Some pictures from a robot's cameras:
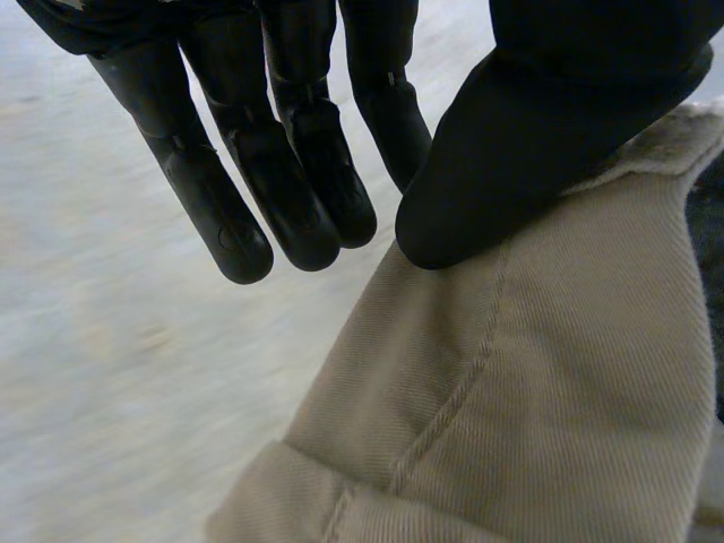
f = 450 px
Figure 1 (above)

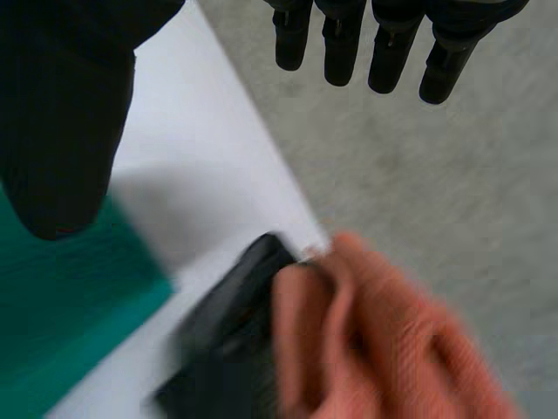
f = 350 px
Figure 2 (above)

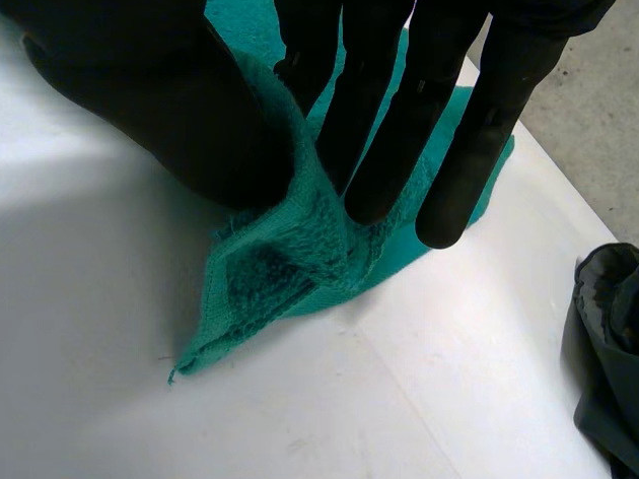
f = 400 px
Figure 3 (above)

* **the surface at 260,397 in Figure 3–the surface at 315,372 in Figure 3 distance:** 2.2 cm
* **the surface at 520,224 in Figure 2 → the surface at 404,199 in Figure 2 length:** 16.9 cm
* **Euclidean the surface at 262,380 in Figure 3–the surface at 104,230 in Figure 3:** 6.4 cm
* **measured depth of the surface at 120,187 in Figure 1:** 53.6 cm
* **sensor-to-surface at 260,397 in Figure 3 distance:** 11.7 cm
